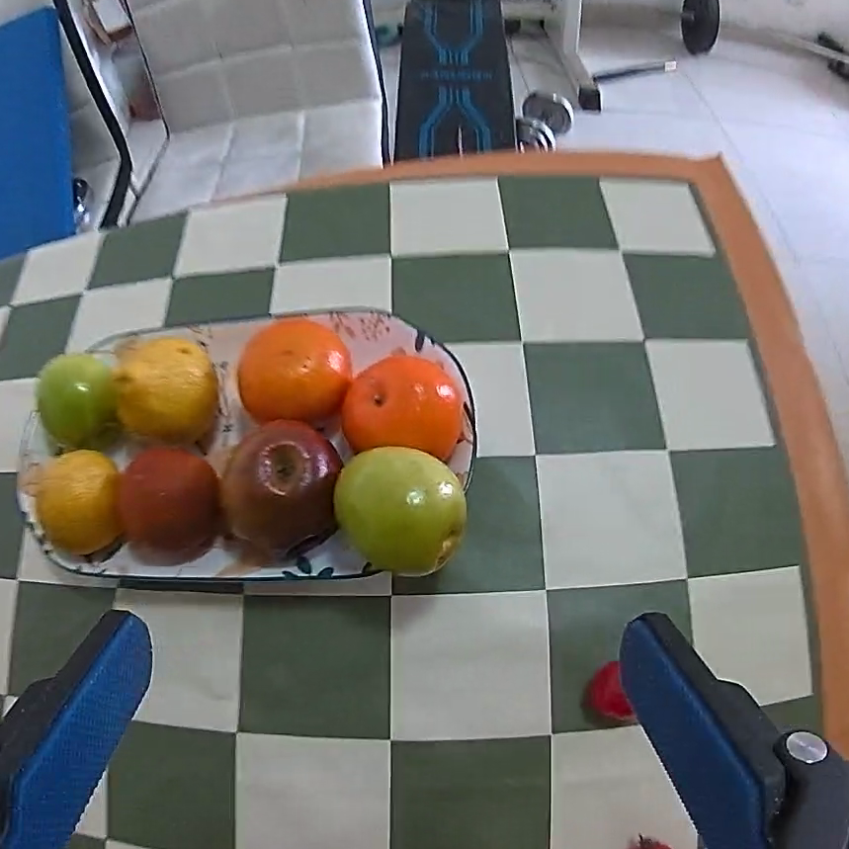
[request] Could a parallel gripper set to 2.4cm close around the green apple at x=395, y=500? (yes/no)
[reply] No.
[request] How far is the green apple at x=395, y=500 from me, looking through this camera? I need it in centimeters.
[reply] About 25.3cm.
